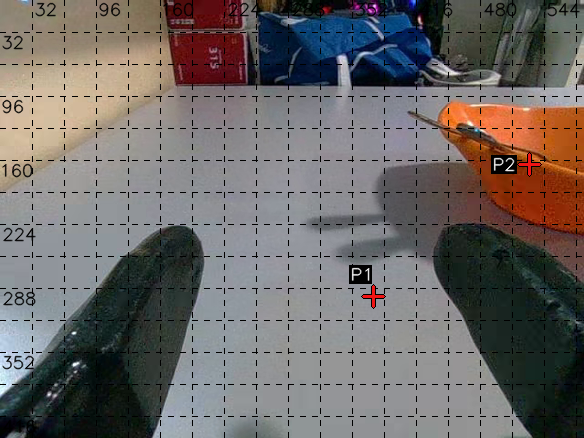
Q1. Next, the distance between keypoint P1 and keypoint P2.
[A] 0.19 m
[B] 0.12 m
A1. B

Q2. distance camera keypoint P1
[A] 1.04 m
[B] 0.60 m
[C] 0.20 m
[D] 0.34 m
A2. C

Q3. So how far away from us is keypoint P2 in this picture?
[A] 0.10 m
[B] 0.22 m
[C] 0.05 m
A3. B

